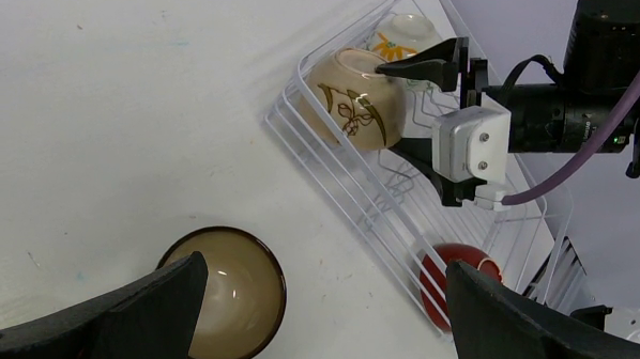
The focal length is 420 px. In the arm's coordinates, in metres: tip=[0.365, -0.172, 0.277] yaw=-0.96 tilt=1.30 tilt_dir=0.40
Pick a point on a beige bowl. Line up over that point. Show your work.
Beige bowl: at (243, 305)
Spot straight below the gripper: (149, 322)
Offset right in the picture ≈ 0.075 m
Offset up in the picture ≈ 0.020 m
Picture right, in the arm's axes = (cos(yaw), sin(yaw)) = (cos(-0.96), sin(-0.96)) = (0.574, -0.819)
Picture up, in the arm's axes = (-sin(yaw), cos(yaw)) = (0.819, 0.574)
Move = offset right · picture right + offset up · picture up = 0.075 · (0.574, -0.819) + 0.020 · (0.819, 0.574) = (0.059, -0.050) m
Target = tip + move = (0.365, -0.172) + (0.059, -0.050) = (0.424, -0.222) m
Length of the move = √(0.059² + (-0.050)²) = 0.077 m
Lined up already (within 0.02 m)? 0.077 ≥ 0.02, so no
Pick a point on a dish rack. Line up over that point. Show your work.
Dish rack: at (402, 228)
Spot straight below the gripper: (149, 322)
Offset right in the picture ≈ 0.297 m
Offset up in the picture ≈ 0.144 m
Picture right, in the arm's axes = (cos(yaw), sin(yaw)) = (cos(-0.96), sin(-0.96)) = (0.574, -0.819)
Picture up, in the arm's axes = (-sin(yaw), cos(yaw)) = (0.819, 0.574)
Move = offset right · picture right + offset up · picture up = 0.297 · (0.574, -0.819) + 0.144 · (0.819, 0.574) = (0.288, -0.161) m
Target = tip + move = (0.365, -0.172) + (0.288, -0.161) = (0.653, -0.333) m
Length of the move = √(0.288² + (-0.161)²) = 0.330 m
Lined up already (within 0.02 m)? 0.330 ≥ 0.02, so no
